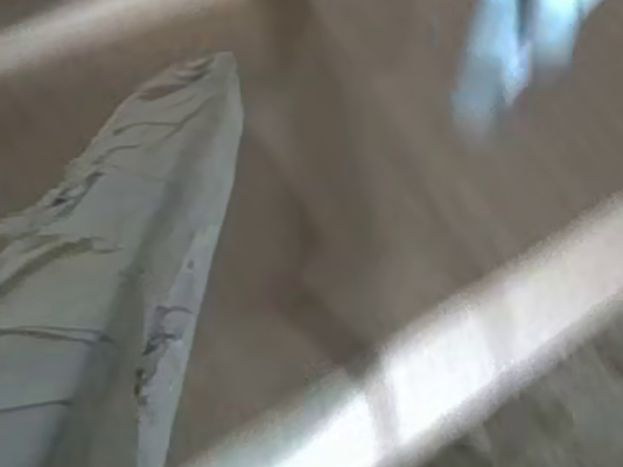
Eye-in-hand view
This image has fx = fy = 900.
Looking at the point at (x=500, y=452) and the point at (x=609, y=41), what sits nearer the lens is the point at (x=609, y=41).
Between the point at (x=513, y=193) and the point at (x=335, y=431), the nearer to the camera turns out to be the point at (x=335, y=431).
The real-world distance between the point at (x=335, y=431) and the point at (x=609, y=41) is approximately 0.10 metres.
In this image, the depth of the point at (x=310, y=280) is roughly 0.15 metres.
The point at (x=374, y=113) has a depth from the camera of 0.17 metres.
